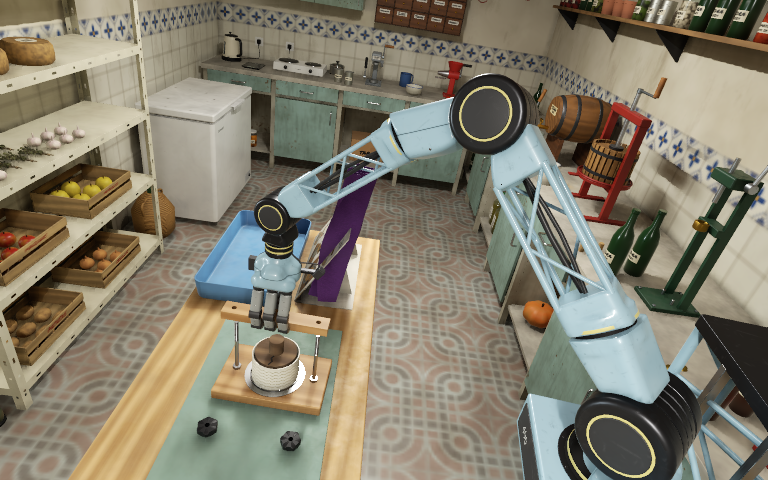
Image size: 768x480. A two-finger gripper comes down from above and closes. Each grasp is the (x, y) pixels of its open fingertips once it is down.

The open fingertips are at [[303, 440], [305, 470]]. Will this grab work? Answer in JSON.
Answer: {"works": false, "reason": "slips"}

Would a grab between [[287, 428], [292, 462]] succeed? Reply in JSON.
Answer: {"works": true}

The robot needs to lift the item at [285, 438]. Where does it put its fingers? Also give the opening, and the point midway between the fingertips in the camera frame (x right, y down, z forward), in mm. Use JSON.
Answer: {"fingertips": [[275, 445], [304, 445]], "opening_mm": 65, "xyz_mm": [-213, 465, 1038]}

